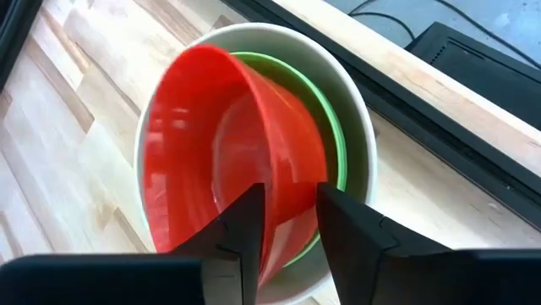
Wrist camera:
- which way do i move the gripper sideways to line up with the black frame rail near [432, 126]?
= right
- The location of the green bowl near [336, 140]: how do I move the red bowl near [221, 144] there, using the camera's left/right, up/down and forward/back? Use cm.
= right: 6.1, up: 0.1, back: 4.5
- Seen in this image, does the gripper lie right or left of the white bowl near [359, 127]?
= left
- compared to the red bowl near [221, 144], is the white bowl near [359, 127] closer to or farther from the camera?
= closer
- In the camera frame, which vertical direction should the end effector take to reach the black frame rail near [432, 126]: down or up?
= up
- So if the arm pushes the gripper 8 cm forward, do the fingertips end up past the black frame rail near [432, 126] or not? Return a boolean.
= True
